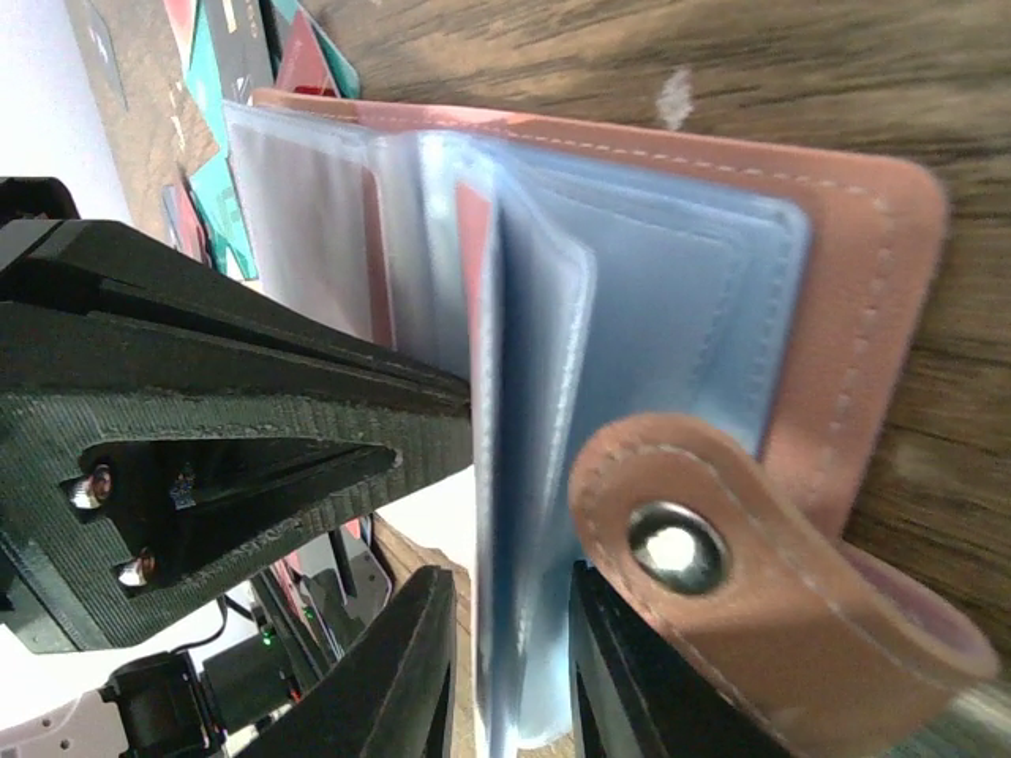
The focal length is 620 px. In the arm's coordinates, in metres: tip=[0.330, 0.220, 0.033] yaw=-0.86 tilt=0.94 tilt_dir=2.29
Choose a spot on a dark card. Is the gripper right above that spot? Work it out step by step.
Dark card: pixel (244, 70)
Going straight down, the gripper lands at: (512, 601)
Offset right in the picture ≈ -0.155 m
Offset up in the picture ≈ 0.078 m
Picture right, in the arm's axes = (cos(yaw), sin(yaw)) = (cos(-0.86), sin(-0.86)) = (0.652, -0.758)
Picture up, in the arm's axes = (-sin(yaw), cos(yaw)) = (0.758, 0.652)
Move = offset right × picture right + offset up × picture up = -0.155 × (0.652, -0.758) + 0.078 × (0.758, 0.652) = (-0.042, 0.168) m
Target = tip + move = (0.330, 0.220) + (-0.042, 0.168) = (0.288, 0.388) m
Distance to move = √((-0.042)² + 0.168²) = 0.173 m
Lined up (within 0.02 m)? 0.173 ≥ 0.02, so no
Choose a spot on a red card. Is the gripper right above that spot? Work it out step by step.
Red card: pixel (304, 75)
Going straight down, the gripper lands at: (512, 601)
Offset right in the picture ≈ -0.101 m
Offset up in the picture ≈ 0.075 m
Picture right, in the arm's axes = (cos(yaw), sin(yaw)) = (cos(-0.86), sin(-0.86)) = (0.652, -0.758)
Picture up, in the arm's axes = (-sin(yaw), cos(yaw)) = (0.758, 0.652)
Move = offset right × picture right + offset up × picture up = -0.101 × (0.652, -0.758) + 0.075 × (0.758, 0.652) = (-0.009, 0.125) m
Target = tip + move = (0.330, 0.220) + (-0.009, 0.125) = (0.321, 0.345) m
Distance to move = √((-0.009)² + 0.125²) = 0.125 m
Lined up (within 0.02 m)? 0.125 ≥ 0.02, so no
